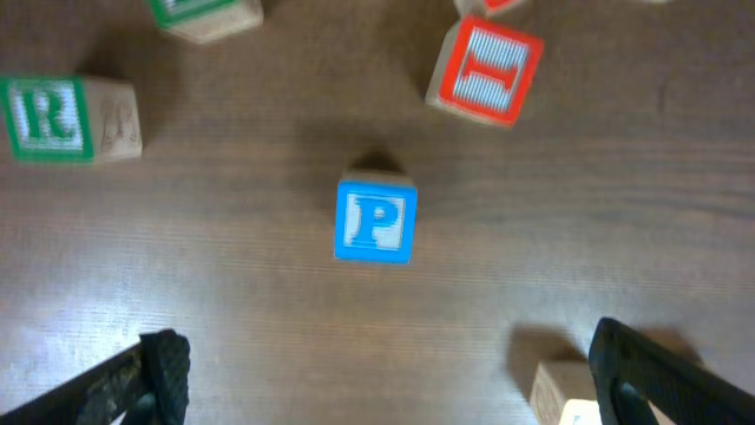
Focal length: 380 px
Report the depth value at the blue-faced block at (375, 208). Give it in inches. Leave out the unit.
5.8

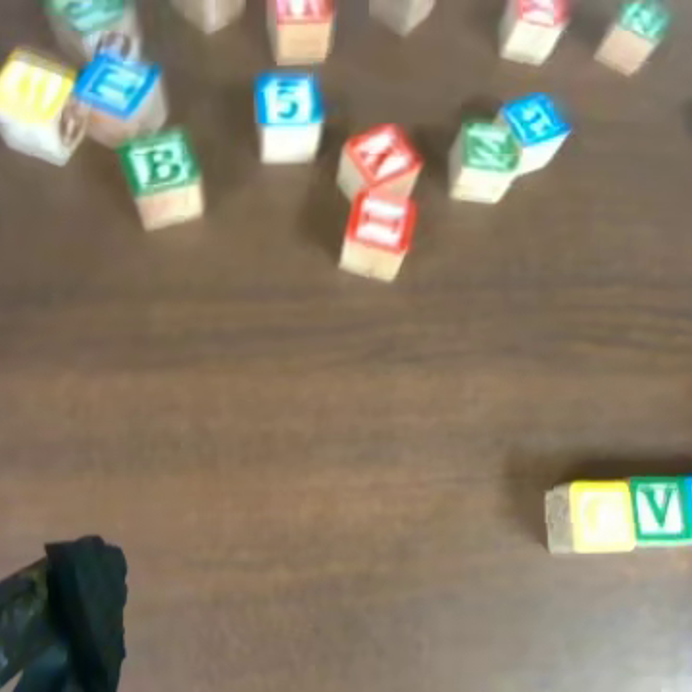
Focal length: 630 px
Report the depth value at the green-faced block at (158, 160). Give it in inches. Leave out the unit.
11.5

